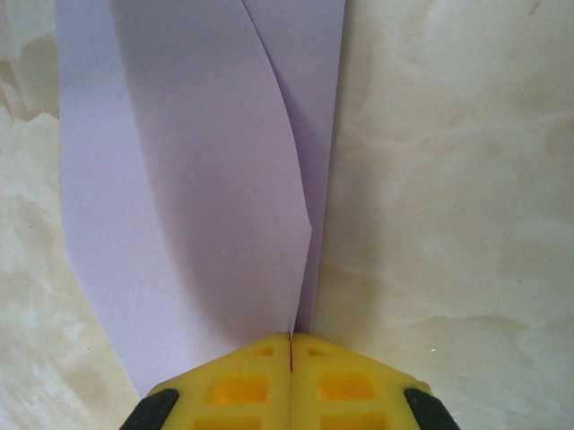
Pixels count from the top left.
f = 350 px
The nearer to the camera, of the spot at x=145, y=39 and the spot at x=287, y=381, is the spot at x=287, y=381.
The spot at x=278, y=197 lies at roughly 0.086 m from the camera.
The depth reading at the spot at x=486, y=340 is 0.073 m.
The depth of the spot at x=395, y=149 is 0.074 m.
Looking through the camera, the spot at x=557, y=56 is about 0.060 m away.
